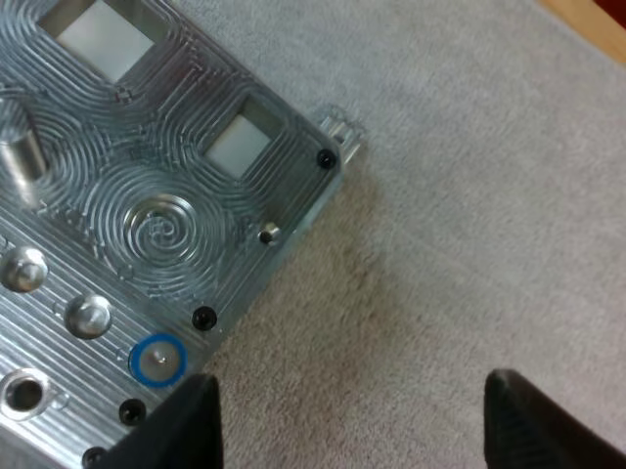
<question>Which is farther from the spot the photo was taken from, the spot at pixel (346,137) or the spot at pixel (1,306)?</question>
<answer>The spot at pixel (346,137)</answer>
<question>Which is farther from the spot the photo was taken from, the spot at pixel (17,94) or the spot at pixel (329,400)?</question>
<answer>The spot at pixel (329,400)</answer>
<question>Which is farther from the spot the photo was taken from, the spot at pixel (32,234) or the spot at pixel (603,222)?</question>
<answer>The spot at pixel (603,222)</answer>
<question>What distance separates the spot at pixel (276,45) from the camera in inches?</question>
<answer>13.8 in</answer>
